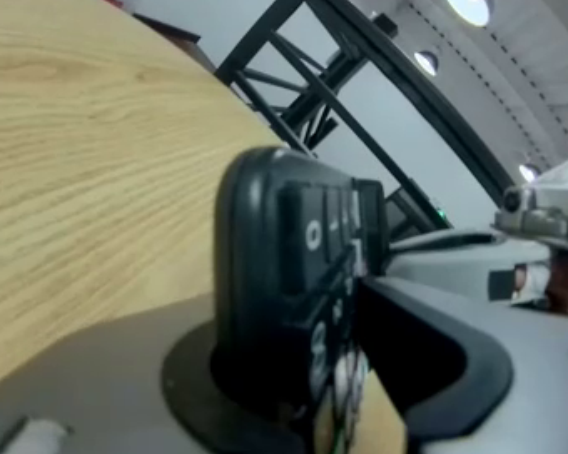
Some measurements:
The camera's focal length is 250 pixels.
Taking depth into account, the surface at (226, 157) and the surface at (560, 122) are 5.56 meters apart.
Given the surface at (486, 116) and the surface at (226, 157), the farther one from the lens is the surface at (486, 116).
The real-world distance between the surface at (219, 154) and the surface at (127, 39) is approximately 0.16 meters.
Relative to the camera, the surface at (127, 39) sits at a depth of 0.19 meters.
